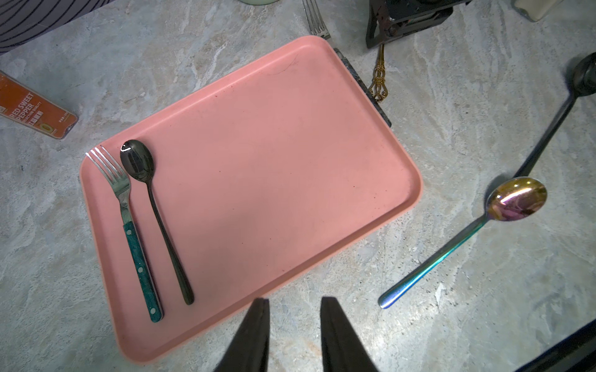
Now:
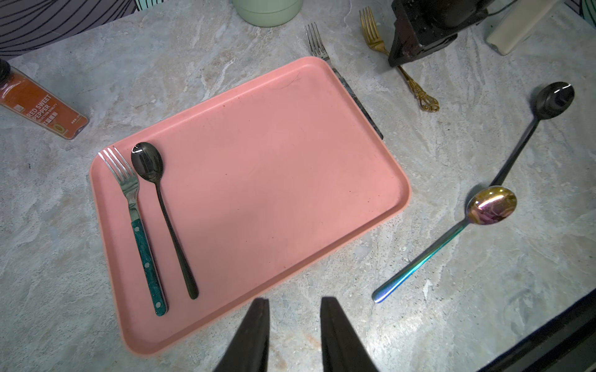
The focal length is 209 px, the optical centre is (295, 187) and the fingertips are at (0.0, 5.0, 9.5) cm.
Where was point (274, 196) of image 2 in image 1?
[272, 194]
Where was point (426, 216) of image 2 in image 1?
[440, 212]
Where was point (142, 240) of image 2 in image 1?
[135, 244]
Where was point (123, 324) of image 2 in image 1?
[118, 331]
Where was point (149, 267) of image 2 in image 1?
[142, 272]
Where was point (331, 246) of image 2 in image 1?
[333, 248]
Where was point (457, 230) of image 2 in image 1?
[475, 228]
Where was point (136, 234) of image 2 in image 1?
[129, 237]
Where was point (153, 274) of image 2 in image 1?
[147, 279]
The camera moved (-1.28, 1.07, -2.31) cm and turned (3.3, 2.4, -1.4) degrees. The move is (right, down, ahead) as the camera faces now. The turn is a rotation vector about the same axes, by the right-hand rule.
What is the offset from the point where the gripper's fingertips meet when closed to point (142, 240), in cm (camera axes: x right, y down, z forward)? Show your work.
Same point in image 1: (135, 244)
Lens distortion: small
Corrected for the turn = (135, 244) rotated by (-3.3, -2.4, 1.4) degrees = (116, 255)
Shift in x = 116 - 142 = -26 px
Pixels from centre = 116 - 295 = -179 px
Depth = (focal length × move right - pixels from centre × move ahead) / shift = (209 × (-1.28) - (-179) × (-2.31)) / (-26) = (-267.52 - 413.49) / (-26) = -681.01 / (-26) = 26.2 cm
Right of the camera ≈ -19.1 cm
Down from the camera ≈ 6.2 cm
From the fingertips = (right, down, depth) - fingertips = (-19.1, 6.2, 26.2) - (0.0, 5.0, 9.5) = (-19.1, 1.2, 16.7) cm
Between the fingers? no
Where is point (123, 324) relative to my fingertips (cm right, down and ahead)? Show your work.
Same point in image 1: (118, 331)
Lens distortion: small
Corrected for the turn = (118, 331) rotated by (-3.3, -2.4, 1.4) degrees = (90, 351)
Shift in x = 90 - 123 = -33 px
Pixels from centre = 90 - 295 = -205 px
Depth = (focal length × move right - pixels from centre × move ahead) / shift = (209 × (-1.28) - (-205) × (-2.31)) / (-33) = (-267.52 - 473.55) / (-33) = -741.07 / (-33) = 22.5 cm
Right of the camera ≈ -18.6 cm
Down from the camera ≈ 13.9 cm
From the fingertips = (right, down, depth) - fingertips = (-18.6, 13.9, 22.5) - (0.0, 5.0, 9.5) = (-18.6, 8.9, 13.0) cm
Between the fingers? no
